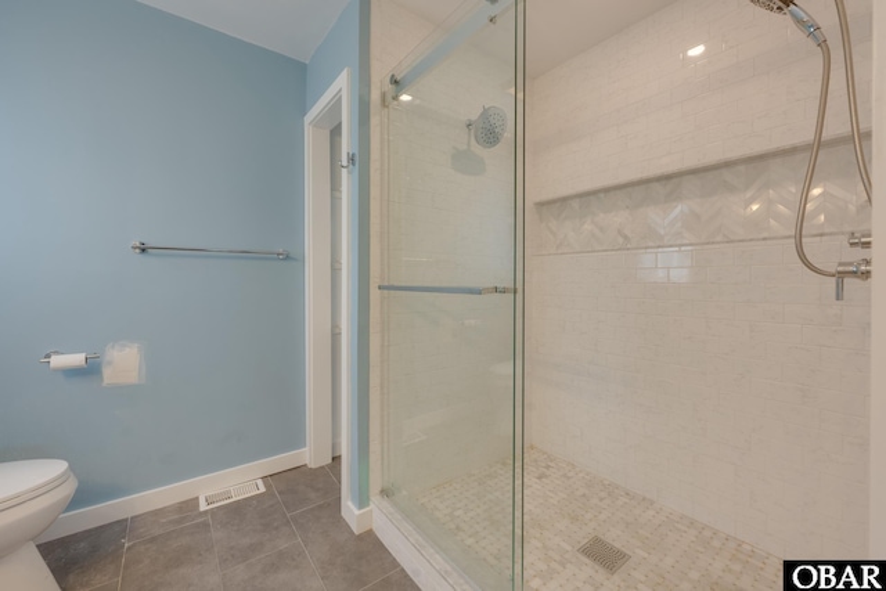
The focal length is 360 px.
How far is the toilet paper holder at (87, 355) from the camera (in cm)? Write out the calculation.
Endpoints: (39, 359), (100, 355)
Actual size ≈ 26.7 cm
Size in the image = √((100 − 39)² + (359 − 355)²) = 61 px
Distance = focal length × actual size ÷ size in the image = 360 × 26.7 ÷ 61 = 157.6 cm
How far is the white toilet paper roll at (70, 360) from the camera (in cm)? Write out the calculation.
Endpoints: (48, 362), (87, 360)
Actual size ≈ 17.1 cm
Size in the image = √((87 − 48)² + (362 − 360)²) = 39 px
Distance = focal length × actual size ÷ size in the image = 360 × 17.1 ÷ 39 = 157.8 cm
